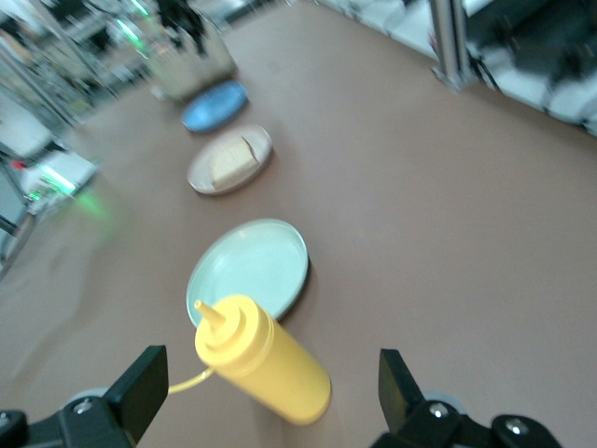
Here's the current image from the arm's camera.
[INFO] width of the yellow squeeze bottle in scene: 5.9 cm
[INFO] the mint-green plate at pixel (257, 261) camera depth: 55.7 cm
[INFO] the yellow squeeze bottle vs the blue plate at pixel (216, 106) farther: the blue plate
